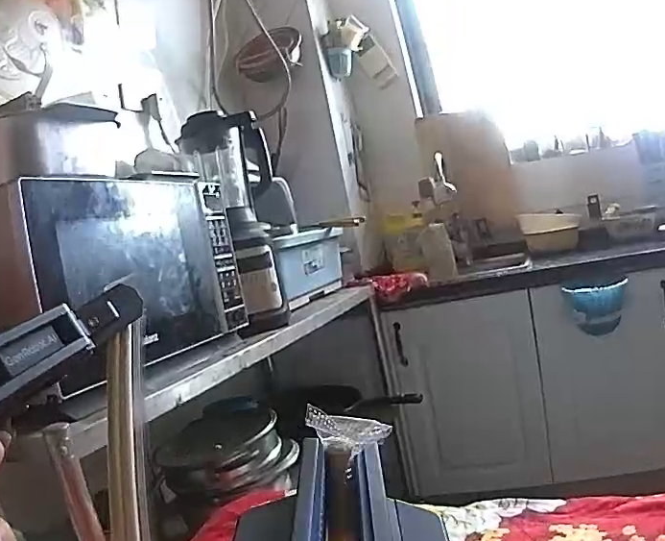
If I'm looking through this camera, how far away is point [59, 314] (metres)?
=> 0.19
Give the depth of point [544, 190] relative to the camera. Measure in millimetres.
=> 2012
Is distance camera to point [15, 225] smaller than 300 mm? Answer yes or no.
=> No
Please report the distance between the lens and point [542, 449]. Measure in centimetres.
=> 156
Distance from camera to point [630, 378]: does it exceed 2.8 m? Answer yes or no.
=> No
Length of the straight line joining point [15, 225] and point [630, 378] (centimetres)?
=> 148
